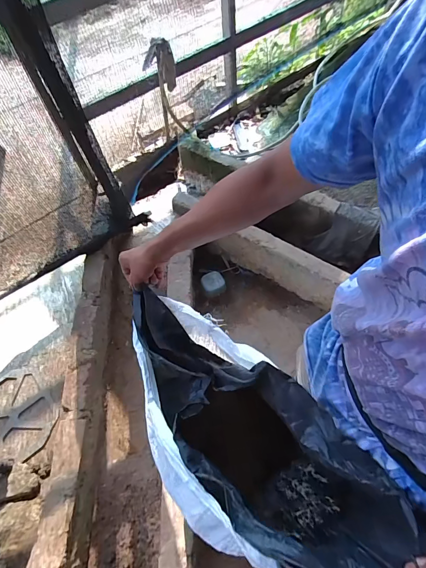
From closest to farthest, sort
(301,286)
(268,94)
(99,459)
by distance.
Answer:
(99,459) < (301,286) < (268,94)

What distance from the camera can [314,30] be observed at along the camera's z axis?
222.2 centimetres

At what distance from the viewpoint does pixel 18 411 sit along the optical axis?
1384 millimetres

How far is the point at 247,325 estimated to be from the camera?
1524 mm

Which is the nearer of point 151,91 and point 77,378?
point 77,378

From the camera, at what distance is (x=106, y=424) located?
1.336m

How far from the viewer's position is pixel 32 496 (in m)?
1.228

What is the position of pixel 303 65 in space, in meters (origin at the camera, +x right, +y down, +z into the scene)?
(0.651, -1.569, 2.331)

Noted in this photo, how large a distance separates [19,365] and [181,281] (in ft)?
2.765

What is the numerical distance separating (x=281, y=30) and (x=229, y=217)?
2.226 meters

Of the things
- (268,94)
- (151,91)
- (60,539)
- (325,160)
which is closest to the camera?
(325,160)

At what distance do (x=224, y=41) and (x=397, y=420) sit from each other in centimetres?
204.6

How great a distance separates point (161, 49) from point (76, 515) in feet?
6.182

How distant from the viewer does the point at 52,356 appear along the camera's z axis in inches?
58.92

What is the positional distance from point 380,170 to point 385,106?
0.054 metres

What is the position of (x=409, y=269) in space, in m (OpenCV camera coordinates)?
(0.153, -0.011, 0.253)

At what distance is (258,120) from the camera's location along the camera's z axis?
86.32 inches

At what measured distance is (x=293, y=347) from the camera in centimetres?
143.5

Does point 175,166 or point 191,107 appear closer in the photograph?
point 175,166

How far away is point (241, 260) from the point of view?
159.7 centimetres

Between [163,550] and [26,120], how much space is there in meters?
1.392

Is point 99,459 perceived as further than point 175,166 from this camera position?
No

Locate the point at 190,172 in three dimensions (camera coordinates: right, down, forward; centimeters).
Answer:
(-13.7, -66.9, 195.2)
